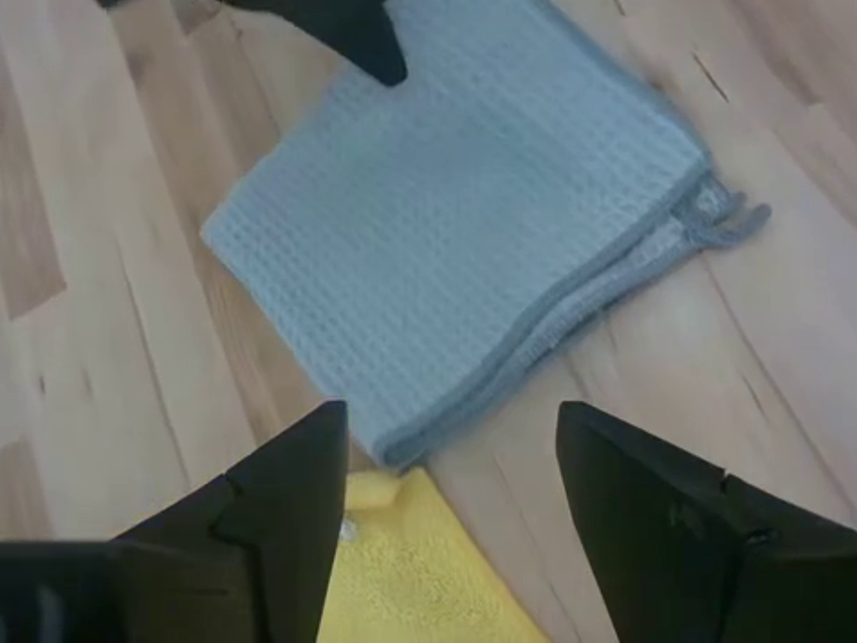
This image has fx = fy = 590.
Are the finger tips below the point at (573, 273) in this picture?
Yes
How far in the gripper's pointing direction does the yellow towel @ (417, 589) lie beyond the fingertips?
108mm
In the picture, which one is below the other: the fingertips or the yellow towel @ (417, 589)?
The yellow towel @ (417, 589)
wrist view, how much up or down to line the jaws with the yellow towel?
Down by 150mm
